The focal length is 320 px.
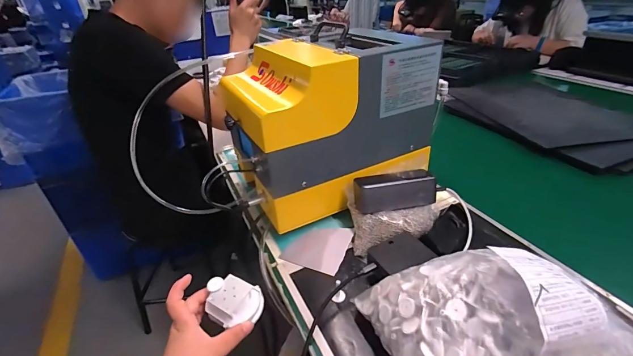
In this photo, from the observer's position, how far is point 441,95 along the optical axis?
60.7 cm

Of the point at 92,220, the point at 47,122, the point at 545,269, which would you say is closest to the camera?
the point at 545,269

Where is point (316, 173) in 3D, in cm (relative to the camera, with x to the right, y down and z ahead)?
(0.0, -0.8, 52.4)

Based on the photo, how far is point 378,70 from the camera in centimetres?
49.2

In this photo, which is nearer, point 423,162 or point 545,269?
point 545,269

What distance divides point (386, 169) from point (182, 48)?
796 mm

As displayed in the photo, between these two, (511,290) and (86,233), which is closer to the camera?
(511,290)

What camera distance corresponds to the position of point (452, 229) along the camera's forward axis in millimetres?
545

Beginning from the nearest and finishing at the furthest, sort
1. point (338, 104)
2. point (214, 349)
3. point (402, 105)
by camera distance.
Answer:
point (214, 349)
point (338, 104)
point (402, 105)

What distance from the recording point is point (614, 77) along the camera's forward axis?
4.069ft

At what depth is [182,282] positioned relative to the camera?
0.397m

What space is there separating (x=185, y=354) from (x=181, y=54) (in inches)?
35.58

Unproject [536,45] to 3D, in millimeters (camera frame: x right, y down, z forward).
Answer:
(1131, -683, 1650)

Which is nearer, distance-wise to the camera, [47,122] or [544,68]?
[47,122]

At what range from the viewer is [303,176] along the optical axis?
516 mm

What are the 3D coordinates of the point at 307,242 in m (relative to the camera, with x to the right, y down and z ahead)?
(-0.015, 0.111, 0.550)

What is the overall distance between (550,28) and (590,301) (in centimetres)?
190.5

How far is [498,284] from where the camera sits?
321mm

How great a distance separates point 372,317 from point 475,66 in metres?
1.229

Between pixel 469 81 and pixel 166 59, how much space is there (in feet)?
3.493

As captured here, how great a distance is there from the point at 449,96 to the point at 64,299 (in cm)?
172.0

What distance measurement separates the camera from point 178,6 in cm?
90.7

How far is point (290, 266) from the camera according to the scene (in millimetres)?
514
